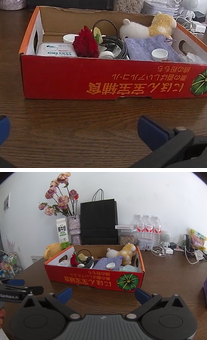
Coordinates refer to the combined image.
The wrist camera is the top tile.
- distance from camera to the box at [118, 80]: 26.8 cm
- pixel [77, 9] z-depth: 41.7 cm
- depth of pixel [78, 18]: 42.9 cm
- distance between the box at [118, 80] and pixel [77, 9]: 23.0 cm
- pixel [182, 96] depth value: 31.8 cm
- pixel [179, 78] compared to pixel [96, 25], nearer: pixel [179, 78]
